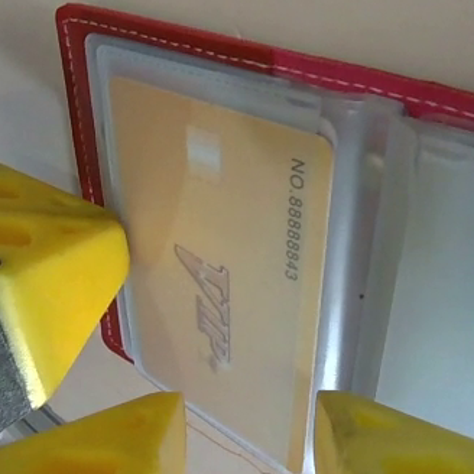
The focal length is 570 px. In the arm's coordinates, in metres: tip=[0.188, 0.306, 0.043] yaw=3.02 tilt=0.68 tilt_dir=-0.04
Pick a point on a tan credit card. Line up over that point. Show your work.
Tan credit card: at (224, 188)
Where the gripper would land: (325, 346)
Gap right in the picture ≈ -0.025 m
Gap up in the picture ≈ 0.025 m
Picture right, in the arm's axes = (cos(yaw), sin(yaw)) = (cos(3.02), sin(3.02)) = (-0.993, 0.121)
Picture up, in the arm's axes = (-sin(yaw), cos(yaw)) = (-0.121, -0.993)
Move = gap right * picture right + gap up * picture up = -0.025 * (-0.993, 0.121) + 0.025 * (-0.121, -0.993) = (0.022, -0.028) m
Goal = tip + move = (0.188, 0.306) + (0.022, -0.028) = (0.210, 0.278) m
Distance to move = sqrt(0.022^2 + (-0.028)^2) = 0.036 m
Lined up to begin with (within 0.02 m)? 0.036 >= 0.02, so no
